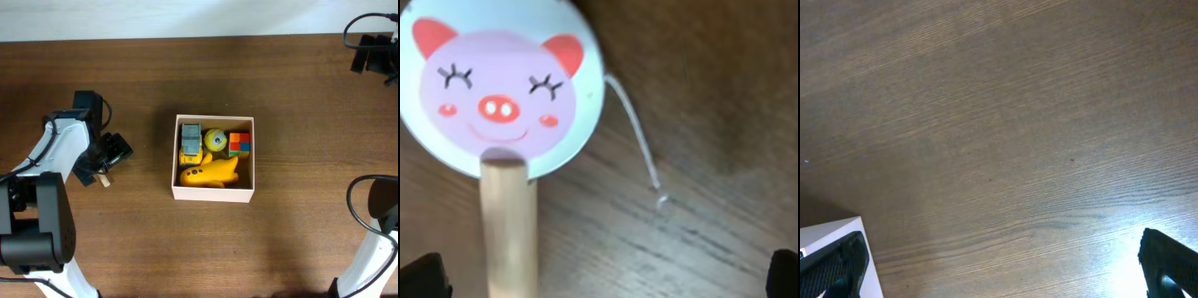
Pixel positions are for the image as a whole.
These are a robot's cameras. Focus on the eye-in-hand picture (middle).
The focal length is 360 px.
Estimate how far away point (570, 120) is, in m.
0.09
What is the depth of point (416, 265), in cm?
8.3
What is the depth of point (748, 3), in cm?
8.8
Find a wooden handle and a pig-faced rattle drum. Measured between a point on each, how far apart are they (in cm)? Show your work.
Wooden handle: pixel (508, 243), depth ~ 9.9 cm
Pig-faced rattle drum: pixel (496, 89), depth ~ 8.3 cm
Gap in the image plane ~ 4.0 cm
Depth gap = 9.9 - 8.3 = 1.6 cm
Total distance = sqrt(gap in the image plane**2 + depth gap**2) = sqrt(4.0**2 + 1.6**2) = 4.3 cm
